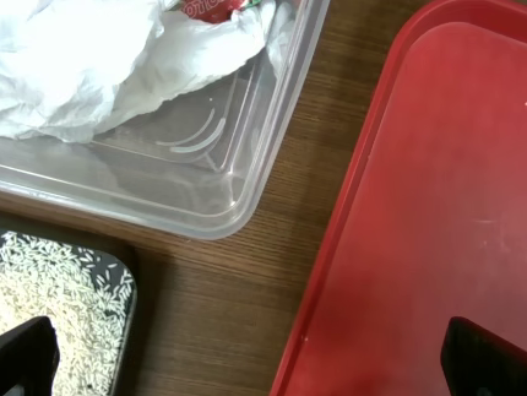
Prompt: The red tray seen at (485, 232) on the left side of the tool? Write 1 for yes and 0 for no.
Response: 0

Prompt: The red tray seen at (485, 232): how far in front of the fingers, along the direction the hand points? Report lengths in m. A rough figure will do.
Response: About 0.16 metres.

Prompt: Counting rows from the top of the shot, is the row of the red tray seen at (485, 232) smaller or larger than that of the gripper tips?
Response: Smaller.

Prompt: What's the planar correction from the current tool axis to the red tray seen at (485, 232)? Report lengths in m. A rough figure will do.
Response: Right 0.16 metres, down 0.07 metres.

